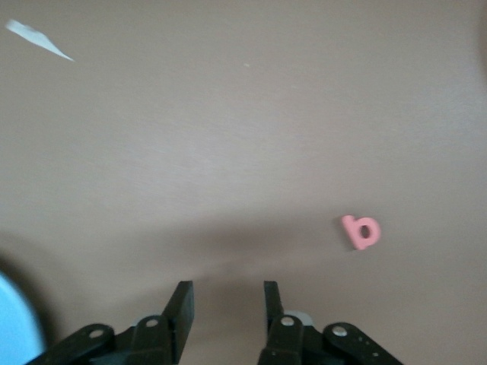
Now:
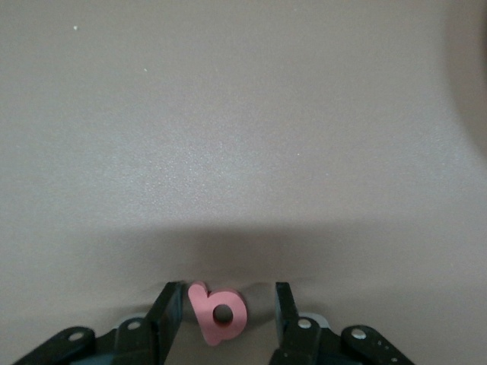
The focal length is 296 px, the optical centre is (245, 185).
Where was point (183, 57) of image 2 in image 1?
[311, 74]
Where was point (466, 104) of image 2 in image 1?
out of view
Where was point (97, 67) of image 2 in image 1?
[260, 87]
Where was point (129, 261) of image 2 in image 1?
[297, 207]
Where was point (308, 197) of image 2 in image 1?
[399, 155]
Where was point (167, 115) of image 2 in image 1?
[307, 113]
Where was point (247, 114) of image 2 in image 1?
[356, 106]
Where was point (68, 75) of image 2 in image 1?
[243, 94]
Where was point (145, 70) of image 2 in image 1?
[290, 85]
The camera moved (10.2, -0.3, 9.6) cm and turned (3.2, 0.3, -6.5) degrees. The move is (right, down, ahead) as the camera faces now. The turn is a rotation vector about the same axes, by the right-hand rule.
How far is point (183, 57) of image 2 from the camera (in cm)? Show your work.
Same point in image 1: (311, 74)
Lens distortion: small
Without the rotation = (311, 74) rotated by (-3.2, -0.3, 6.5) degrees = (319, 100)
Shift in x = 319 - 183 = 136 px
Pixels from centre = 319 - 245 = 74 px
Depth = (focal length × move right - pixels from centre × move ahead) / shift = (296 × 10.2 - 74 × 9.6) / 136 = (3019.2 - 710.4) / 136 = 2308.8 / 136 = 17.0 cm
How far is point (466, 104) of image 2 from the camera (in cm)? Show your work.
Same point in image 1: out of view, so can't triangulate
Estimated depth ≈ 18.3 cm
